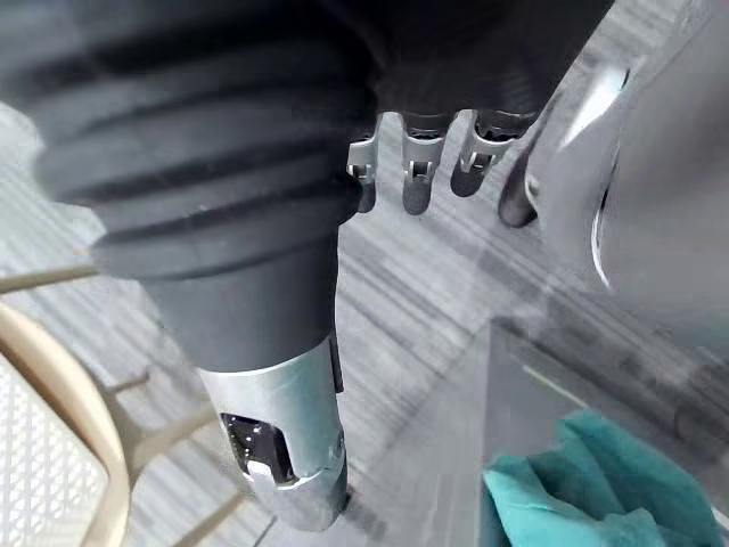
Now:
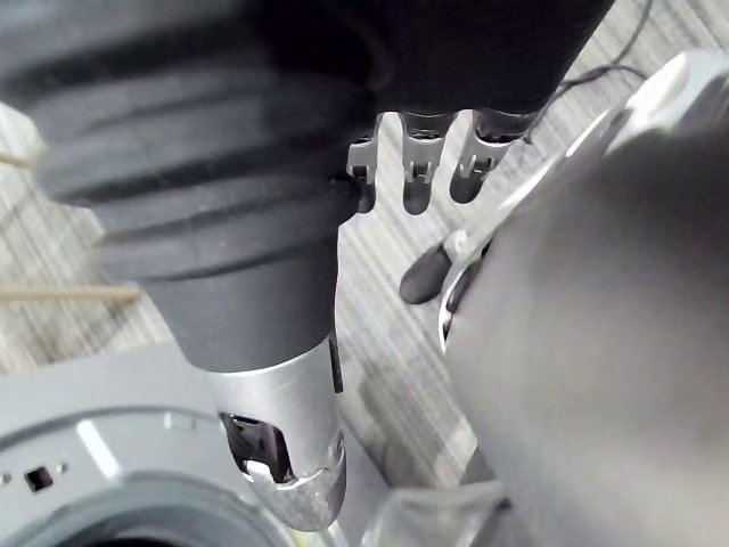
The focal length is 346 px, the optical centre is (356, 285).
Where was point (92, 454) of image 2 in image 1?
out of view
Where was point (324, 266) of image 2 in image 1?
on the gripper
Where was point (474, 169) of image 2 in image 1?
on the gripper
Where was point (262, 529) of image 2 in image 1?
out of view
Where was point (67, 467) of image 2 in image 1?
out of view
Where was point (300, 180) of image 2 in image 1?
on the gripper
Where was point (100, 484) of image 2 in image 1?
out of view
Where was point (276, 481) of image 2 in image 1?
on the gripper
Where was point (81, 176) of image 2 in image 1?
on the gripper
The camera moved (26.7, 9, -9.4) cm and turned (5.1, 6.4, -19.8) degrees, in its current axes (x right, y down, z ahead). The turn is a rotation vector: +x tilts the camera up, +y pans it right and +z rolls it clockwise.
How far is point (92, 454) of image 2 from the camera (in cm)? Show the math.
In image 1: out of view, so can't triangulate
Estimated depth: about 27.3 cm
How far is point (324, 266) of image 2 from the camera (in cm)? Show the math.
In image 1: it moves with the camera, so can't triangulate
Estimated depth: about 6.3 cm
